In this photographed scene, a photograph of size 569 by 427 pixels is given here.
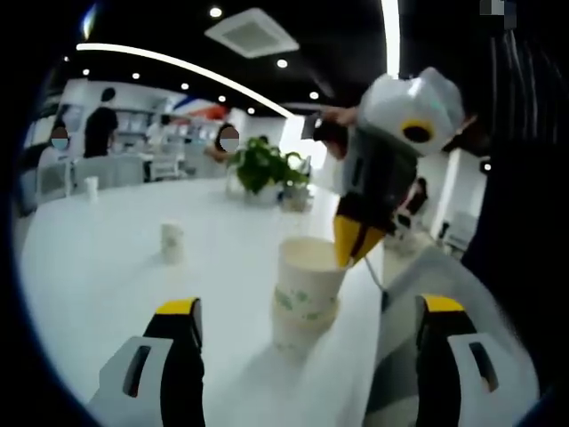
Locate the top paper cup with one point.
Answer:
(308, 265)

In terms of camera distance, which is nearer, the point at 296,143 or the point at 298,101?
the point at 298,101

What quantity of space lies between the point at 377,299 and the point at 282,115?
6064 mm

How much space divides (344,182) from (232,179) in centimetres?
83.6

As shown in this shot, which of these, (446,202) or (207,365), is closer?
(207,365)

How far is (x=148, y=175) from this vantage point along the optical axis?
1946mm

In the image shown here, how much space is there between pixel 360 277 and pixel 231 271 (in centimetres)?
30.9

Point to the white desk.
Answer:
(107, 258)

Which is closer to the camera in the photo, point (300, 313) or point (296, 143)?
point (300, 313)

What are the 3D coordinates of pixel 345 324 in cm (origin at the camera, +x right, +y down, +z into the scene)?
(7.1, 18.2, 28.7)

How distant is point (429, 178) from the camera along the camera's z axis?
169.78 inches

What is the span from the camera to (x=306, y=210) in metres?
0.938

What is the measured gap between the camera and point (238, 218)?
25.69 inches

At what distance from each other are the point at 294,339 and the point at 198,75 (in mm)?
5228

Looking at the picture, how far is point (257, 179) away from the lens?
2.623ft

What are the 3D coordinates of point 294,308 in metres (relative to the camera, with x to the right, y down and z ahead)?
(-0.009, 0.080, 0.157)

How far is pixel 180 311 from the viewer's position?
0.243 ft

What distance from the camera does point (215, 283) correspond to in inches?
12.10

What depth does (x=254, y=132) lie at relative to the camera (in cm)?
558.3
